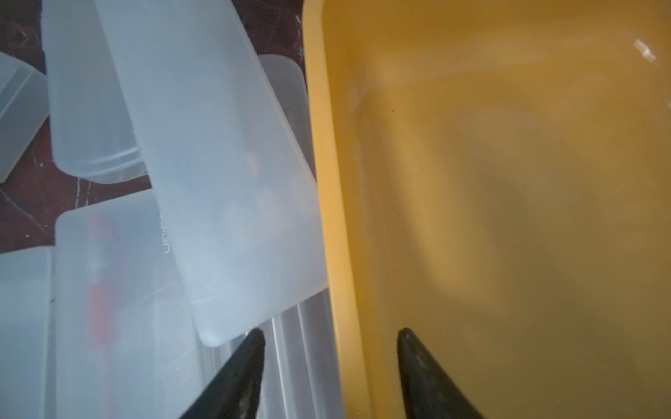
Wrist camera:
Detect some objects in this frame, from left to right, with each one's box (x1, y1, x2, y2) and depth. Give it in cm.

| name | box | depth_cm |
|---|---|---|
| clear plastic container | [41, 0, 146, 184] | 14.7 |
| clear plastic container | [56, 190, 343, 419] | 12.0 |
| clear plastic container | [96, 0, 326, 346] | 11.3 |

